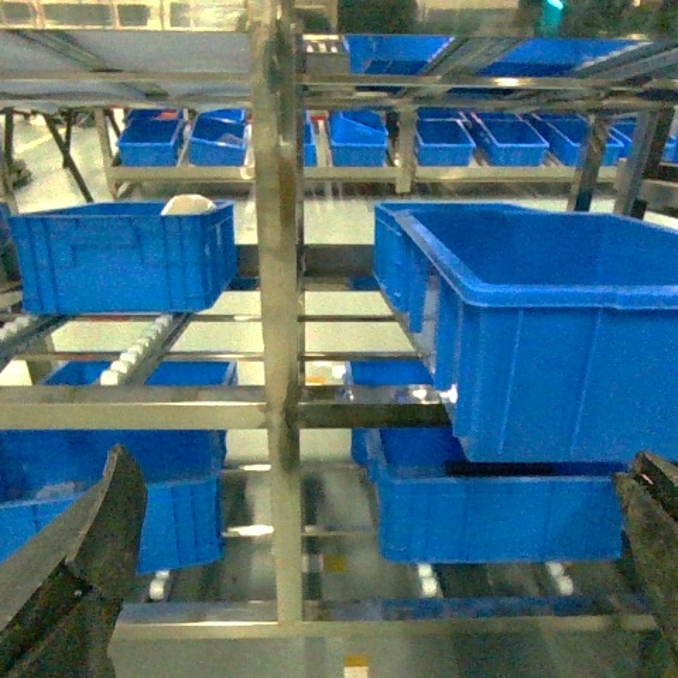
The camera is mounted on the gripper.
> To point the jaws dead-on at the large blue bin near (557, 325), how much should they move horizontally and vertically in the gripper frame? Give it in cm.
right by 17.2 cm and down by 15.2 cm
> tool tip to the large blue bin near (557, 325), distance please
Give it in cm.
40.9 cm
